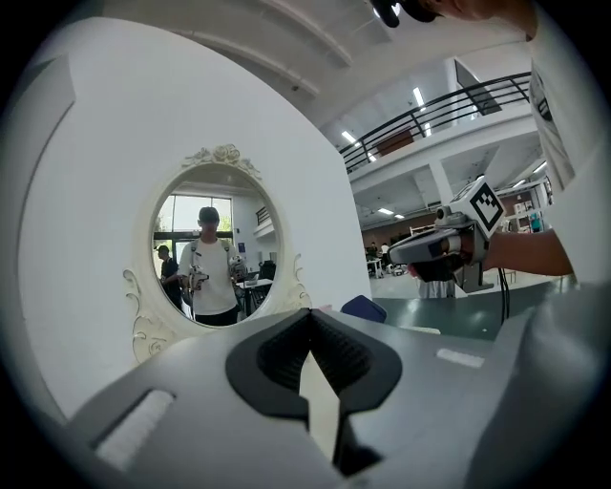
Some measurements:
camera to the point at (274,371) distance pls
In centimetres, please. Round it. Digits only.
6
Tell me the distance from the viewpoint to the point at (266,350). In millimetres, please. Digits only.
62
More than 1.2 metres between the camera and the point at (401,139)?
yes
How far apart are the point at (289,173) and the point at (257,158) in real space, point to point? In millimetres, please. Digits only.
185
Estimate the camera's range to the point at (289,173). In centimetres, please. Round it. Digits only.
69
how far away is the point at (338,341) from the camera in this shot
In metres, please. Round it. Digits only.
0.07
